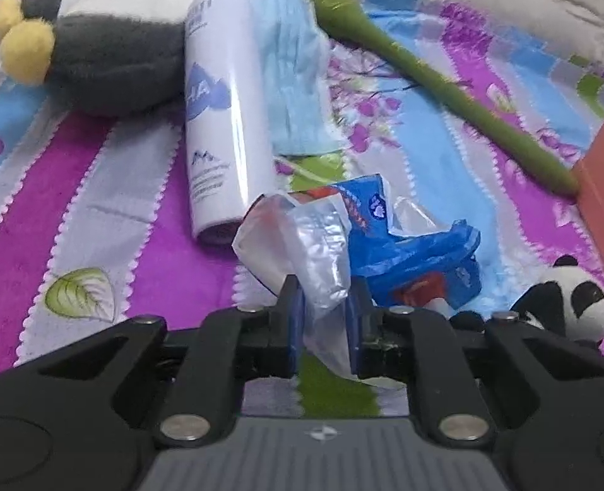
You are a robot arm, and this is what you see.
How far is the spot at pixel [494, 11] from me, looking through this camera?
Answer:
Its depth is about 66.5 cm.
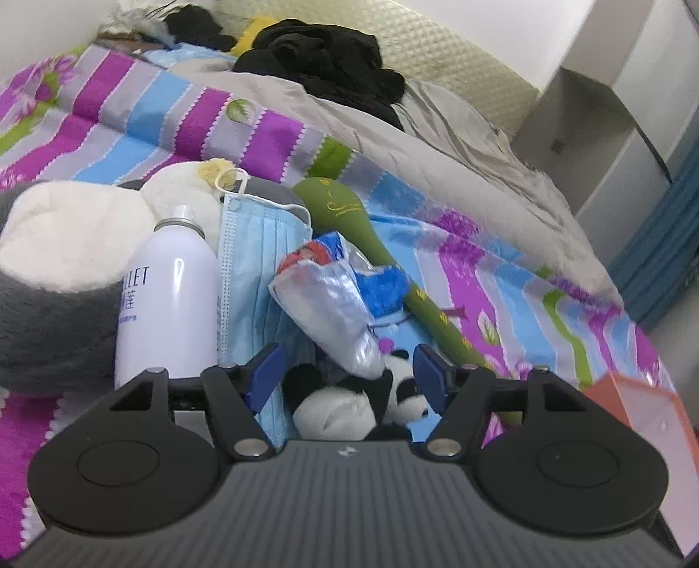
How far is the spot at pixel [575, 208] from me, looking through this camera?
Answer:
Its depth is about 166.7 cm.
